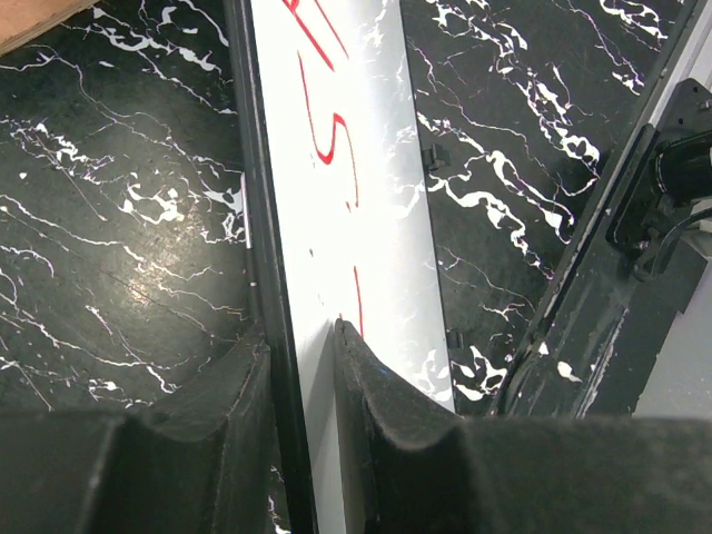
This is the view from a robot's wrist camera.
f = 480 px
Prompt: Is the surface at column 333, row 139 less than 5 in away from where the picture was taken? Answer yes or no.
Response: No.

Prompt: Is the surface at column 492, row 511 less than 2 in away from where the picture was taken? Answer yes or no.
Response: Yes.

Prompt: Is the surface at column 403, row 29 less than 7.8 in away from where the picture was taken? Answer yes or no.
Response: No.

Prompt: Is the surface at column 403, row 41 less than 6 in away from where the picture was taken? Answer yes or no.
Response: No.

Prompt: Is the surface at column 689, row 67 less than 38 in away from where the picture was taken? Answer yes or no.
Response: Yes.

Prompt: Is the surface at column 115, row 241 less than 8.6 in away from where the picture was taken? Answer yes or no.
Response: No.

